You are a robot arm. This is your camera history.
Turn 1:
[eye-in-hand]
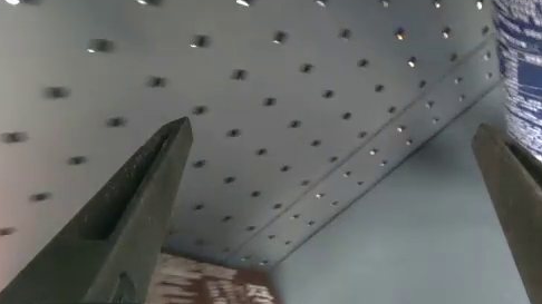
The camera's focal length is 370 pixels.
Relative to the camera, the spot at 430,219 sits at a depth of 25.2 centimetres.
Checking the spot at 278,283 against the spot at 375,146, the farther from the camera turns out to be the spot at 278,283.
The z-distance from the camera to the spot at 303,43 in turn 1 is 17.0 centimetres.
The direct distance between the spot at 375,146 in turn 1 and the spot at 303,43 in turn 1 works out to 11.0 centimetres.
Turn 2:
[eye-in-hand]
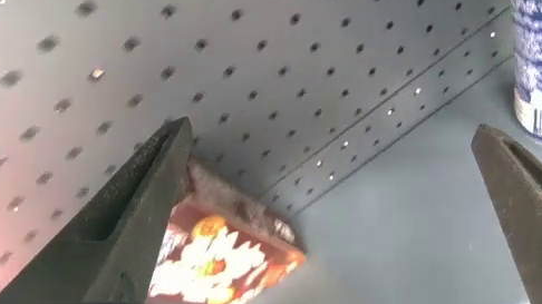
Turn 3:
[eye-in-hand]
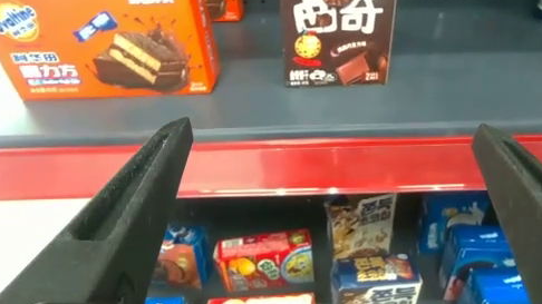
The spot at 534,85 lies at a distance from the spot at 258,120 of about 24.9 centimetres.
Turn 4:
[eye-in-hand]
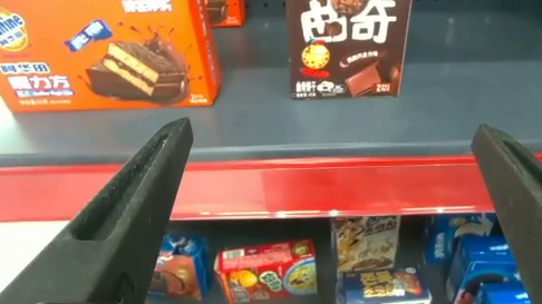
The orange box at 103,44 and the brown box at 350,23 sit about 18.5 centimetres from each other.
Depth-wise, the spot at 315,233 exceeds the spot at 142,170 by 54.2 centimetres.
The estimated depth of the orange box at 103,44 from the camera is 28.3 centimetres.
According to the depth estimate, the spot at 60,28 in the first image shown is 12.6 centimetres from the camera.
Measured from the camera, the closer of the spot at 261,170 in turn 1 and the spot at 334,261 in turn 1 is the spot at 261,170 in turn 1.
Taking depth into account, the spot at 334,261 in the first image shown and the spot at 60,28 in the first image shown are 23.2 centimetres apart.
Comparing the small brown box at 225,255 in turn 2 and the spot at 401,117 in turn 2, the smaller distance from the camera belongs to the small brown box at 225,255 in turn 2.
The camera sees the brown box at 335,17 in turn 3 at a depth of 28.0 centimetres.
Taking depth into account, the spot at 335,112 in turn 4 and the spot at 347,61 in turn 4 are 4.0 centimetres apart.
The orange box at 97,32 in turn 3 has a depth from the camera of 30.3 centimetres.
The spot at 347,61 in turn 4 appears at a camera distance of 27.9 centimetres.
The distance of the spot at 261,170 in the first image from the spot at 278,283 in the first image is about 12.6 centimetres.
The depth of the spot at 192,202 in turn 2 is 21.6 centimetres.
